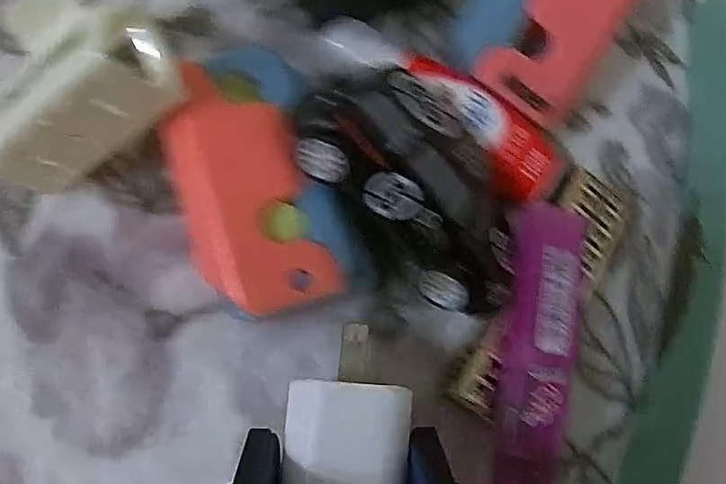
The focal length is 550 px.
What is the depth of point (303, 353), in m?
0.150
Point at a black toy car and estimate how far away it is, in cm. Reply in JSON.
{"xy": [406, 170], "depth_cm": 12.2}
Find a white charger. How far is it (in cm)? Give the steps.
Location: (345, 430)
Opposite edges: (283, 445), (407, 457)
Apparent span = sqrt((407 - 283)^2 + (457 - 445)^2) = 125 px
Actual span: about 2.5 cm
Distance from the camera = focal length * actual span / apparent span = 550 * 2.5 / 125 = 11.0 cm
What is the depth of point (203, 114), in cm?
12.9
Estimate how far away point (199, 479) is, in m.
0.143
